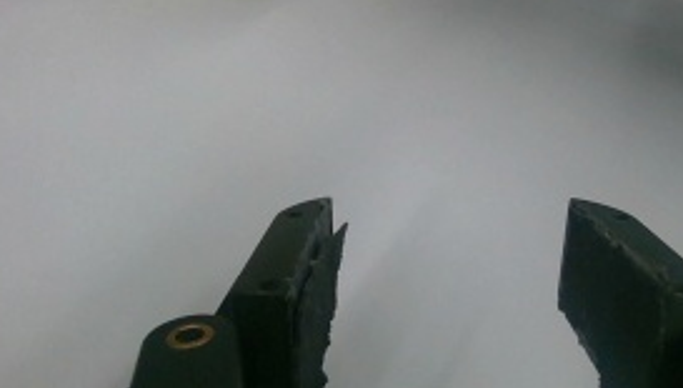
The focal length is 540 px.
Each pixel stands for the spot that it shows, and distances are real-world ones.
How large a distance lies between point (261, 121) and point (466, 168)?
88mm

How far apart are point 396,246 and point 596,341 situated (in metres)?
0.12

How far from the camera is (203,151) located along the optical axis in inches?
8.65

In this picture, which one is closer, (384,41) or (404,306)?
(404,306)

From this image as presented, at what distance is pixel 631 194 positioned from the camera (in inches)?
8.96

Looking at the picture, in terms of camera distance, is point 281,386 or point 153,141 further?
point 153,141

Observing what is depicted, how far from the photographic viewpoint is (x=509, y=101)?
0.827 ft

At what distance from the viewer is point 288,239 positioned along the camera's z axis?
0.298ft

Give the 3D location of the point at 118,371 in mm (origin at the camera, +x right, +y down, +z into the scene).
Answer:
(-67, 54, 171)

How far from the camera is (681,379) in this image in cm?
6.7

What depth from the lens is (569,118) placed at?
0.818 feet

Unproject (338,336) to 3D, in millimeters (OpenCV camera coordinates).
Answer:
(0, 48, 182)

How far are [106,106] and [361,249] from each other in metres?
0.12

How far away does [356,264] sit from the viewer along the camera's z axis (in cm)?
19.7

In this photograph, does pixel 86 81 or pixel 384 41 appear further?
pixel 384 41

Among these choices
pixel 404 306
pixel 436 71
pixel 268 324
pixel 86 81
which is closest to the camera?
pixel 268 324

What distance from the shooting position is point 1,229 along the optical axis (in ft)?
0.64

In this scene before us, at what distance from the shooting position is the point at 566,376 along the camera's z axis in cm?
18.0

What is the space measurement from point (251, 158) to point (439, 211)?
0.08 metres

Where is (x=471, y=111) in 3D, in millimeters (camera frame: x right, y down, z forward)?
(60, -38, 246)

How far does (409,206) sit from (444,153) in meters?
0.03

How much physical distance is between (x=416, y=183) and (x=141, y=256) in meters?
0.11

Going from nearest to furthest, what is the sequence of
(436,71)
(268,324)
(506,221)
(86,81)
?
(268,324), (506,221), (86,81), (436,71)
